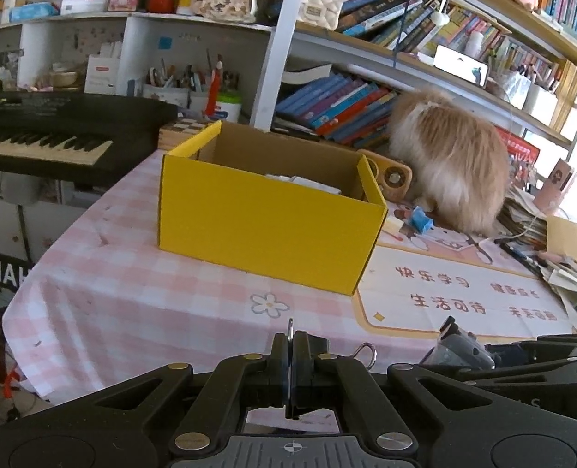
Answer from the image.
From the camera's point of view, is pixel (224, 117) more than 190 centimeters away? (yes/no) No.
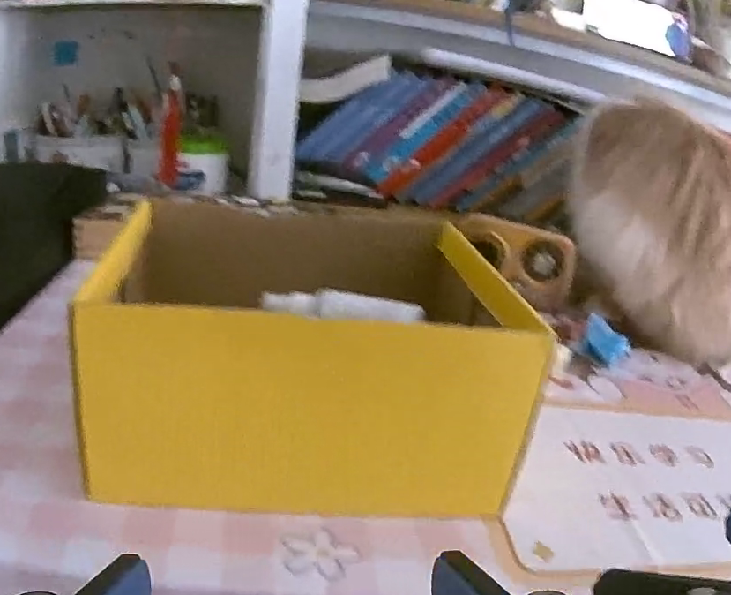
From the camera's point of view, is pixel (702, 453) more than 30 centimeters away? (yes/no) Yes.
